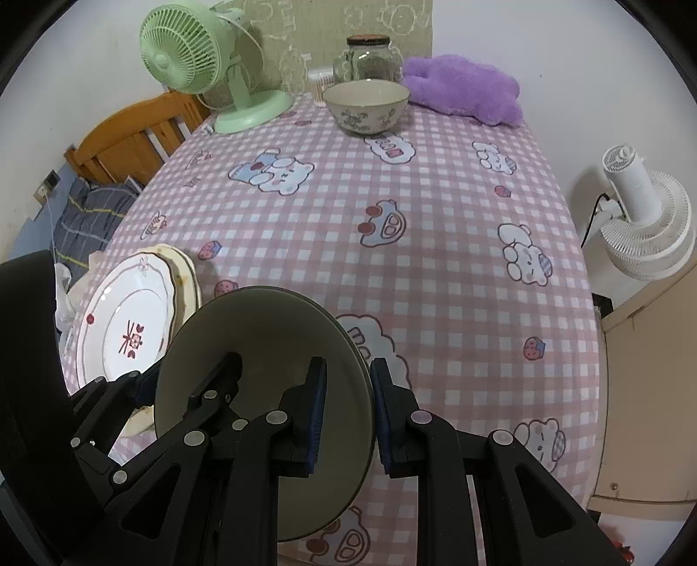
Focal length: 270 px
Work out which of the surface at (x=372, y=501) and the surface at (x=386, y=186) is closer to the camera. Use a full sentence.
In the depth comparison of the surface at (x=372, y=501) and the surface at (x=386, y=186), the closer one is the surface at (x=372, y=501).

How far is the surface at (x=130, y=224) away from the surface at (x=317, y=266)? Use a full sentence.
The surface at (x=317, y=266) lies at a distance from the surface at (x=130, y=224) of about 35.9 centimeters.

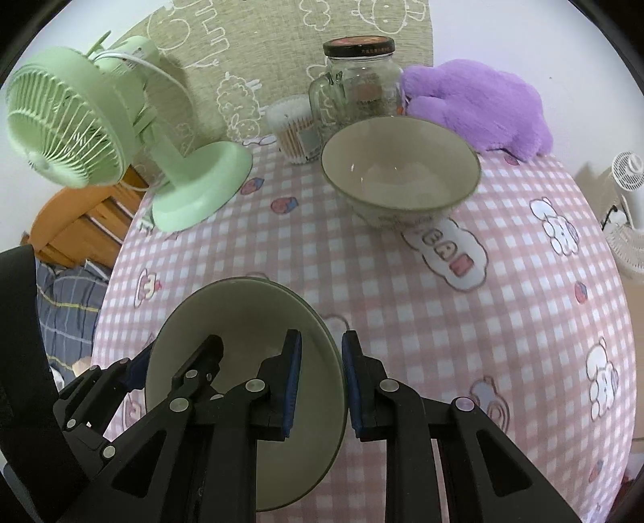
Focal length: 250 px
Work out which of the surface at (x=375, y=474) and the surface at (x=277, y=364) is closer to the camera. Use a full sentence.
In the depth comparison of the surface at (x=375, y=474) and the surface at (x=277, y=364), the closer one is the surface at (x=277, y=364).

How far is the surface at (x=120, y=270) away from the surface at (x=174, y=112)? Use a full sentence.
The surface at (x=174, y=112) lies at a distance from the surface at (x=120, y=270) of about 26.0 centimeters.

